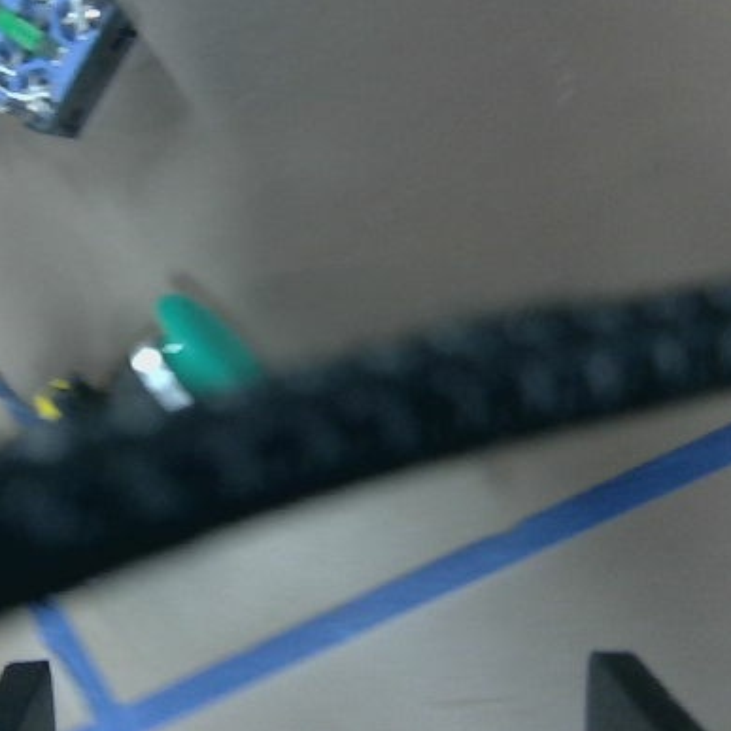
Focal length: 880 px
Q1. How far should the end effector advance along its axis to be level with the green-capped button at (208, 357)?
A1. About 53 millimeters

Q2. Where does the green-capped button at (208, 357) sit laterally compared with the fingertips?
A2. Left by 21 millimeters

Q3. Say whether I should move up or down, in my camera's view, to point at the green-capped button at (208, 357).
A3. Up

